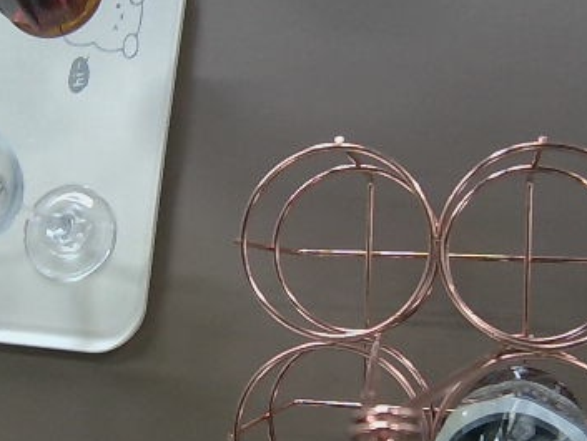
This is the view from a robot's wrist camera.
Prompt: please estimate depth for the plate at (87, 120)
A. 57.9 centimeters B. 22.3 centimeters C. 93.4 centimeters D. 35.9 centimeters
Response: A

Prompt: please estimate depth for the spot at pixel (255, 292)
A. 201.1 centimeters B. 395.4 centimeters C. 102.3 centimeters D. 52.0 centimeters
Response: D

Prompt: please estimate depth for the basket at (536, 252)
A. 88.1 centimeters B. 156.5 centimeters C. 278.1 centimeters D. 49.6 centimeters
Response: D

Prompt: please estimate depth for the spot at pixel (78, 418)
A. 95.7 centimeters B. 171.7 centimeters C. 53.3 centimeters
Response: C

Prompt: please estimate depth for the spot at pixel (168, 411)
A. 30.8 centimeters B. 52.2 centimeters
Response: B

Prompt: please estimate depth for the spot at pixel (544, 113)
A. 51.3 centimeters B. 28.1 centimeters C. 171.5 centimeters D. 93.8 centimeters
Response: A

